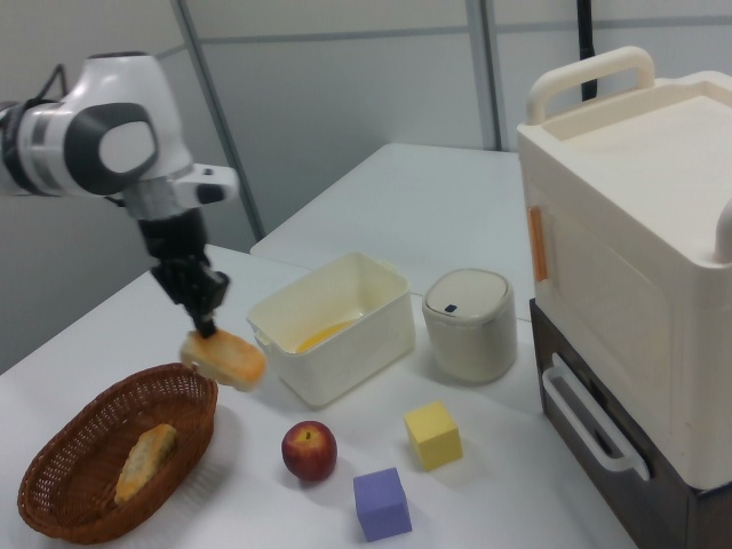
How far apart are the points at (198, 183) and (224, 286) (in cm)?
13.4
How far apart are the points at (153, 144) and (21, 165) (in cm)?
13.1
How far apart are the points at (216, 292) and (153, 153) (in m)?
0.192
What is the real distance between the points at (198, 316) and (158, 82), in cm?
29.5
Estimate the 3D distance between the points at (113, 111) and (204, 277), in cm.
23.9
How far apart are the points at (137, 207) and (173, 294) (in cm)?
14.8
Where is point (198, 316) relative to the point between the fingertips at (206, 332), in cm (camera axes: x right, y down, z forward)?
-0.4, -2.3, -2.7
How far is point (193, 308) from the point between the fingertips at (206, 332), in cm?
4.8
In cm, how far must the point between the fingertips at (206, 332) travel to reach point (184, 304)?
5.0
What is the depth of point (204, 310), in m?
0.867
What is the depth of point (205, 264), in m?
0.847
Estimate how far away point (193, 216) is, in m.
0.823
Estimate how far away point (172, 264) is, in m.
0.867
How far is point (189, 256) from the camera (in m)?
0.839
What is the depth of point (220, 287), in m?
0.846
